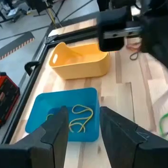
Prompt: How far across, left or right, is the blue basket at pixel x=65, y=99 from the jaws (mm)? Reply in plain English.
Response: To be in line with the blue basket at pixel x=65, y=99, the fingertips should slide 26 mm to the left.

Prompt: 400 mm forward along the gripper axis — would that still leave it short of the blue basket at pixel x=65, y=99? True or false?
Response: false

